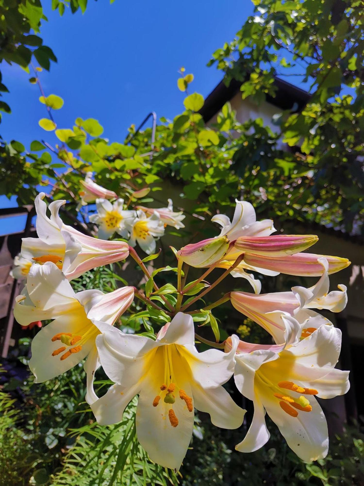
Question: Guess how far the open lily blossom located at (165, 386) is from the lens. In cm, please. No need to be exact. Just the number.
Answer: 39

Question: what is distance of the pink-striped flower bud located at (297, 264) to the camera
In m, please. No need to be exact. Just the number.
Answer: 0.43

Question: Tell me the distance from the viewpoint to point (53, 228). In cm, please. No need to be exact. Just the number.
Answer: 44

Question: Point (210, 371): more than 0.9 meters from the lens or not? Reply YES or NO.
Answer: NO

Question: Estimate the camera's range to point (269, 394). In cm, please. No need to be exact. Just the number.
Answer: 42

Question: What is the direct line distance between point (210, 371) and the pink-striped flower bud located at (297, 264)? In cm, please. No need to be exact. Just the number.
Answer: 16

